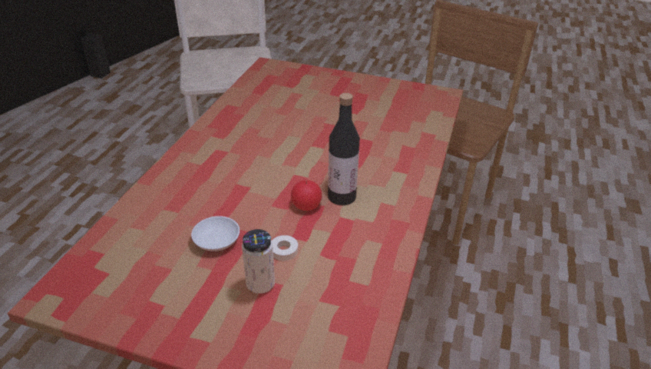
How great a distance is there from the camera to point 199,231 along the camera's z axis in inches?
52.18

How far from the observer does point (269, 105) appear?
1.83 metres

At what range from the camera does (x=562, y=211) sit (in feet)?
8.29

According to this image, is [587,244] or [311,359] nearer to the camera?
[311,359]

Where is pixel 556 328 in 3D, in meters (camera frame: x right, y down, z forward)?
(0.846, 0.526, 2.006)

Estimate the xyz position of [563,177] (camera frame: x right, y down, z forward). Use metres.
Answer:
(1.184, -0.032, 2.726)

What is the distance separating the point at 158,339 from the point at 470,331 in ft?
4.12

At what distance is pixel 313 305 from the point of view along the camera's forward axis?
1.17 metres

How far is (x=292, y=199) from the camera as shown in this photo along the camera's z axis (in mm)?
1391

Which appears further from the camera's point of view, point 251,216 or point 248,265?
point 251,216

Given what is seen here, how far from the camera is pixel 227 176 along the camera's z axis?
4.999ft

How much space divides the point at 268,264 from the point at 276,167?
0.46 metres

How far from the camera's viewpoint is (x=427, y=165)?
1577mm

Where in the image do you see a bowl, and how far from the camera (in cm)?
(216, 233), 133.7 cm

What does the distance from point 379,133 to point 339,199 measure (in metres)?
0.37

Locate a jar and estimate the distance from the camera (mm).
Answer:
(258, 260), 1127 mm

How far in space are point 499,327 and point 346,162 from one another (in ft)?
3.45

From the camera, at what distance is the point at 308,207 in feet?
4.52

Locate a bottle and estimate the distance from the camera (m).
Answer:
(343, 156), 1.336 m

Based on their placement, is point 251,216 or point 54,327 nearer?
point 54,327
